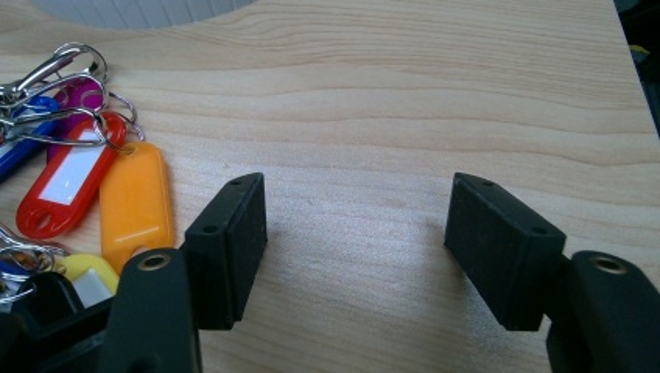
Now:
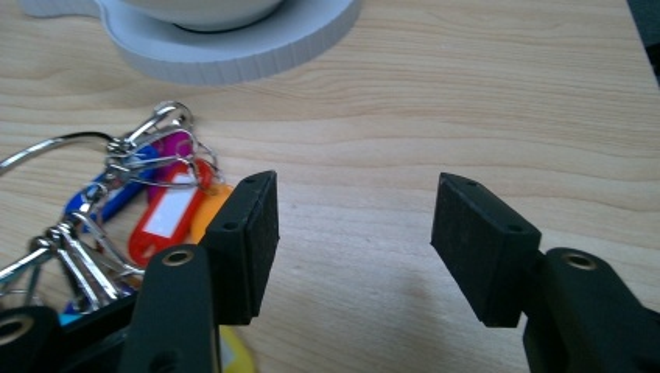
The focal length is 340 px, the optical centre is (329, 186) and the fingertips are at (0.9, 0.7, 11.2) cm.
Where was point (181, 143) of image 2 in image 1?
[88, 94]
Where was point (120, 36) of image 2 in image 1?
out of view
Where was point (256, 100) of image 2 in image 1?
[187, 46]
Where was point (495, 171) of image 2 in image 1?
[454, 125]
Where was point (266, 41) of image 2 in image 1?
out of view
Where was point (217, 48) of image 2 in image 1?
out of view
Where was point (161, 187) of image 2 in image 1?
[64, 145]
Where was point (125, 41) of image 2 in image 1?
out of view
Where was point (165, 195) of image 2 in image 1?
[69, 154]
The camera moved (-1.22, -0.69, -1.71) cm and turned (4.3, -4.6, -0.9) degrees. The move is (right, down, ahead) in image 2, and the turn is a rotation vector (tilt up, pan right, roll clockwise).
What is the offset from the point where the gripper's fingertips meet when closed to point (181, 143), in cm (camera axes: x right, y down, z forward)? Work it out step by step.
Match in image 1: (88, 94)
Lens distortion: small
With the camera's turn undone = (88, 94) rotated by (-4.3, 4.6, 0.9) degrees = (132, 121)
Disparity in x = 132 − 181 = -49 px
Pixels from centre = 132 − 329 = -197 px
Depth = (focal length × move right − pixels from centre × move ahead) ÷ disparity = (340 × (-1.22) − (-197) × (-1.71)) ÷ (-49) = (-414.8 − 336.87) ÷ (-49) = -751.67 ÷ (-49) = 15.3 cm
Right of the camera = (x − centre x) × depth ÷ focal length = (181 − 329) × 15.3 ÷ 340 = -6.7 cm
Down from the camera = (y − centre y) × depth ÷ focal length = (143 − 186) × 15.3 ÷ 340 = -1.9 cm
From the fingertips = (right, down, depth) − fingertips = (-6.7, -1.9, 15.3) − (0.9, 0.7, 11.2) = (-7.6, -2.6, 4.1) cm
If I closed now, would that point be between the fingertips? no
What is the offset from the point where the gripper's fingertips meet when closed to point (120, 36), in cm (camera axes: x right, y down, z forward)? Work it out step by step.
Match in image 1: out of view, so can't triangulate
Depth ≈ 19.6 cm
Right of the camera ≈ -12.2 cm
Down from the camera ≈ -8.8 cm
From the fingertips = (right, down, depth) − fingertips = (-12.2, -8.8, 19.6) − (0.9, 0.7, 11.2) = (-13.1, -9.5, 8.4) cm
If I closed now, would that point be between the fingertips? no
